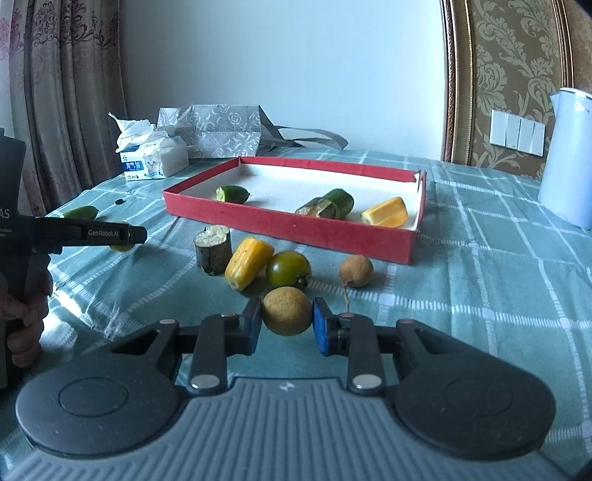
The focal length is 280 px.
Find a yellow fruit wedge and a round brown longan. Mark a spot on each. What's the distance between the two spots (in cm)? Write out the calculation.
Yellow fruit wedge: pixel (386, 212), depth ≈ 28.1 cm
Round brown longan: pixel (287, 311), depth ≈ 12.3 cm
Gap across the image ≈ 12.2 cm
Depth gap = 28.1 - 12.3 = 15.8 cm
Distance = √(gap across the image² + depth gap²) = √(12.2² + 15.8²) = 20.0 cm
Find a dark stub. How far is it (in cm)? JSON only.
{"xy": [214, 249], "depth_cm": 23.3}
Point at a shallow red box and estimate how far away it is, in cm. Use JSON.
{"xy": [296, 225], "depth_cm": 26.4}
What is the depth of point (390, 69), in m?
0.621
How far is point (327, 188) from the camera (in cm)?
40.1
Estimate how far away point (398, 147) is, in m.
0.722
